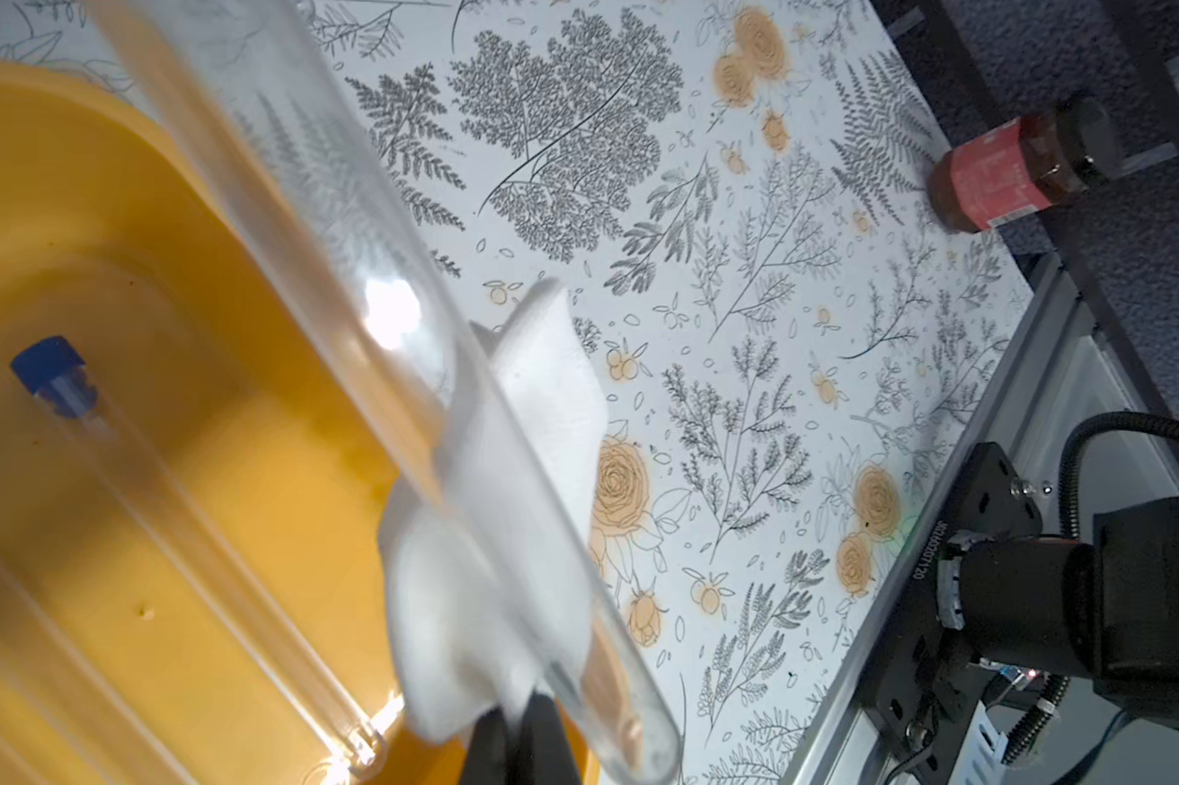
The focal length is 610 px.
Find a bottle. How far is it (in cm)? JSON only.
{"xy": [1053, 152], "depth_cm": 36.2}
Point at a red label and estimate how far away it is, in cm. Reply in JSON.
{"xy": [999, 193], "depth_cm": 38.7}
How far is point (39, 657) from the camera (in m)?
0.168
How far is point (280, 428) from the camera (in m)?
0.207
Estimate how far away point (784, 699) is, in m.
0.289
